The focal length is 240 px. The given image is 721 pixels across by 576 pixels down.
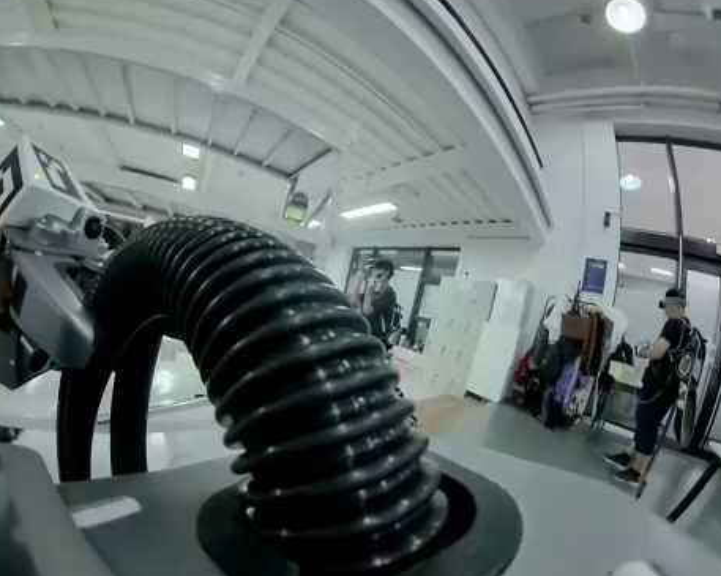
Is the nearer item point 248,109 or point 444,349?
point 248,109

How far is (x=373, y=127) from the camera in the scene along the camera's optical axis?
2291 mm

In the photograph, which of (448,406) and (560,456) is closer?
(560,456)

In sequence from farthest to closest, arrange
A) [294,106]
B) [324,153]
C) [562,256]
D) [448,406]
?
[562,256] > [448,406] > [294,106] > [324,153]

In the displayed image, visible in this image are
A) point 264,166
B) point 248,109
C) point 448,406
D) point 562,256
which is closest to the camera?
point 248,109

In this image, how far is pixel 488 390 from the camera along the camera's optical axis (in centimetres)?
287.7

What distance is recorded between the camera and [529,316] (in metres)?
3.08

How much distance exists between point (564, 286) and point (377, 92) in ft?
10.96

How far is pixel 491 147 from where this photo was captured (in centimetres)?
176.1

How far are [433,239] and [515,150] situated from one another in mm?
2907

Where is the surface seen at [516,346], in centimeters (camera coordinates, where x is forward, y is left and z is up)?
(284.1, -211.8, -75.7)

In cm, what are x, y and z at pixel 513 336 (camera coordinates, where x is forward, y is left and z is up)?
(287.9, -207.9, -63.2)

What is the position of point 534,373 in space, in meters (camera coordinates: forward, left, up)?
(2.616, -2.289, -1.078)

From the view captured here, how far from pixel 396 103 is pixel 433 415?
2.98 m

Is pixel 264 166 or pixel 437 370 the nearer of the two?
pixel 264 166

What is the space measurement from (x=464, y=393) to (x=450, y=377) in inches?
13.06

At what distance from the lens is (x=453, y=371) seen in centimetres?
340.2

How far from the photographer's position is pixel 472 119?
1525 millimetres

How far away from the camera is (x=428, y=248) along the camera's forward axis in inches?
208.65

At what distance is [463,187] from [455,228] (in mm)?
1471

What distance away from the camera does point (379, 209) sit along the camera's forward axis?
3.46 m

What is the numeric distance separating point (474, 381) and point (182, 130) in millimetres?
3967

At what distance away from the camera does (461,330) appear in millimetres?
3500
